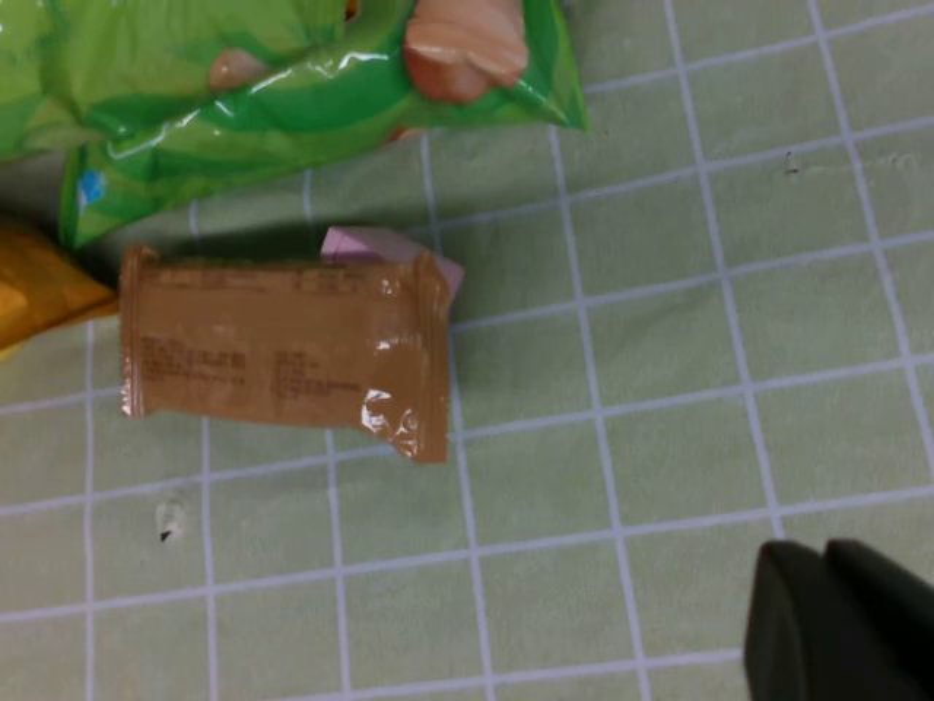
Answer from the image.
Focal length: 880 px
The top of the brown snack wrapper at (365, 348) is 6 cm above the work surface.
